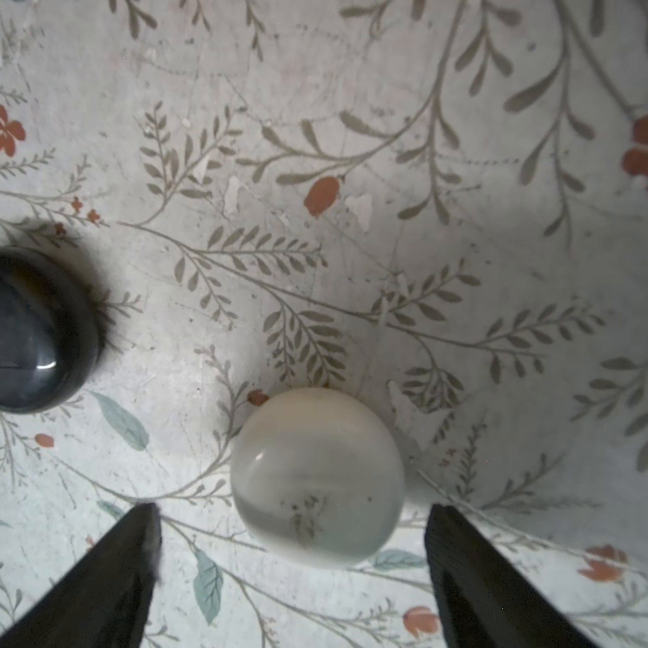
How far in the gripper's pointing direction does the pale case at 316,476 lie beyond the fingertips? Give it in centimetres.
0.6 cm
lateral/vertical alignment correction for the pale case at 316,476
Give it in centimetres.
right: 0.5 cm, up: 1.0 cm
